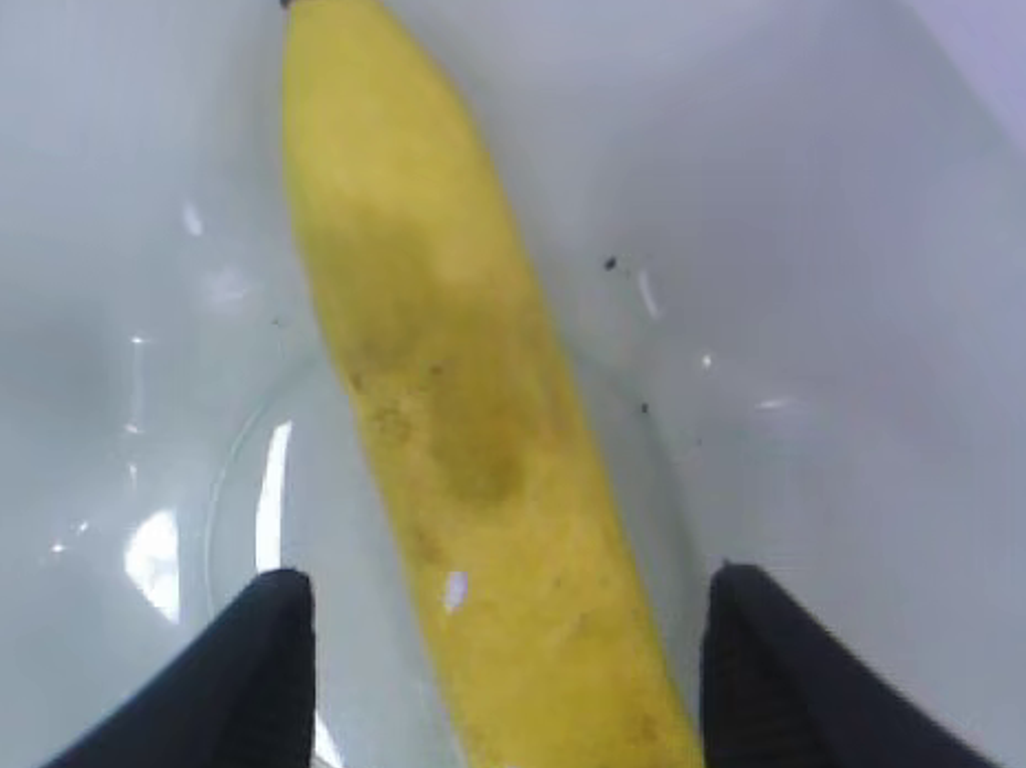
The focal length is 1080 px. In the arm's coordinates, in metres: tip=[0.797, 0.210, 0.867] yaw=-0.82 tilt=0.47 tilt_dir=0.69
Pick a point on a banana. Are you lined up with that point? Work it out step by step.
Banana: at (574, 731)
Spot straight below the gripper: (500, 599)
Offset right in the image ~ 0.011 m
Offset up in the image ~ -0.019 m
Image right, in the arm's axes = (cos(yaw), sin(yaw)) = (cos(-0.82), sin(-0.82)) = (0.682, -0.731)
Image up, in the arm's axes = (-sin(yaw), cos(yaw)) = (0.731, 0.682)
Move = offset right * image right + offset up * image up = 0.011 * (0.682, -0.731) + (-0.019) * (0.731, 0.682) = (-0.006, -0.021) m
New position = tip + move = (0.797, 0.210) + (-0.006, -0.021) = (0.791, 0.189) m
Distance to move = sqrt((-0.006)**2 + (-0.021)**2) = 0.022 m
Lined up (within 0.02 m)? 0.022 >= 0.02, so no
